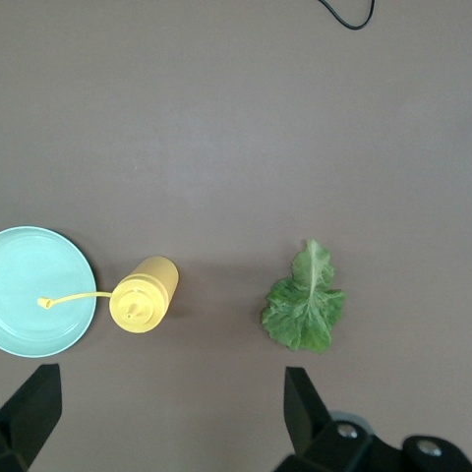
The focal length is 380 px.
Question: How much is the width of the green lettuce leaf seen at 299,317?
Answer: 0.106 m.

Question: Need to know how long the green lettuce leaf seen at 299,317 is before moving on.
Answer: 0.158 m.

Question: how far away is the mint-green plate seen at 26,265 from the camera in this shot
Answer: 0.574 m.

